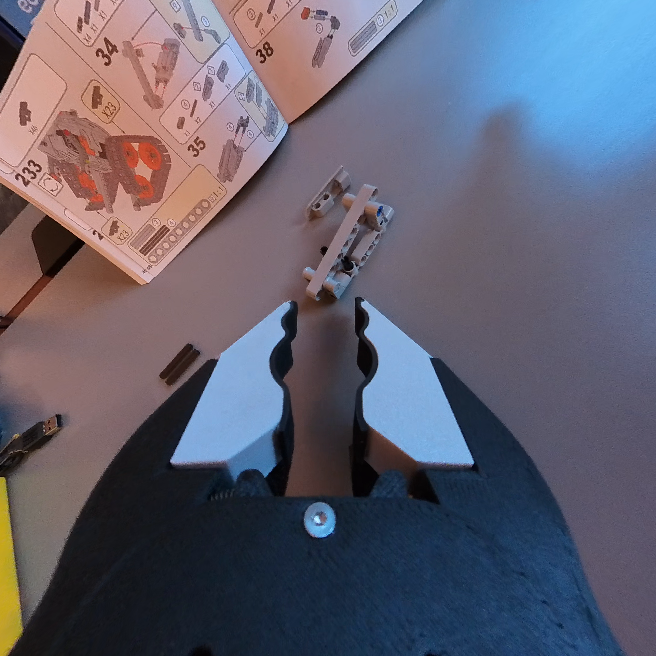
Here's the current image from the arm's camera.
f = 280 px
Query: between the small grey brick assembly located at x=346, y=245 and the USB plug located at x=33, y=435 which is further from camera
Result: Looks like the USB plug.
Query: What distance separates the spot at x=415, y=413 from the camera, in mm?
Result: Close to 75 millimetres.
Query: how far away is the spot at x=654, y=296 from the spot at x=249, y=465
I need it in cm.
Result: About 17.0 centimetres, straight-line.
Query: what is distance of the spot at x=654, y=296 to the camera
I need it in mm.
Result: 115 millimetres or so.
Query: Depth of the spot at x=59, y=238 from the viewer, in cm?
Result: Looks like 31.1 centimetres.
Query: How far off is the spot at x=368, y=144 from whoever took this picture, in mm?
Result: 194 millimetres from the camera.
